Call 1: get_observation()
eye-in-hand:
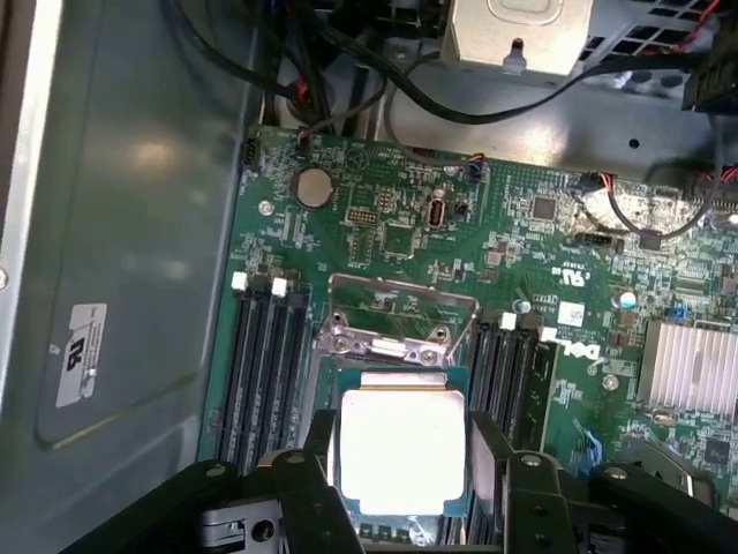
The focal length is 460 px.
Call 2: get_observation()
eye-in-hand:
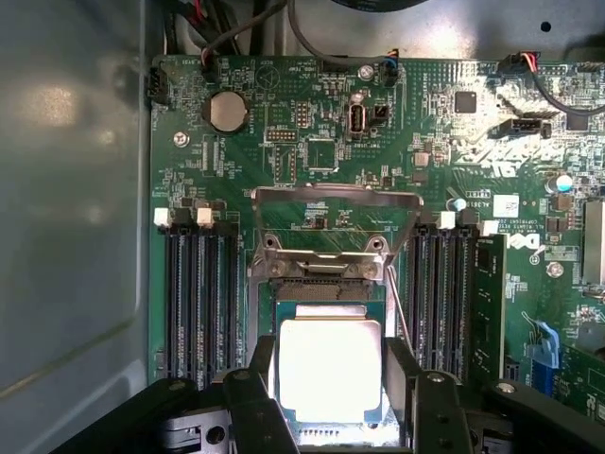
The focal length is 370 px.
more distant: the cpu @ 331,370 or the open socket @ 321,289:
the open socket
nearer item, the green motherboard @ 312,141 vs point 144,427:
point 144,427
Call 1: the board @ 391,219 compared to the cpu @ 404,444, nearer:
the cpu
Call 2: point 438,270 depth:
189 mm
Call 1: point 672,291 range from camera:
238 mm
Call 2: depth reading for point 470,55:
203 mm
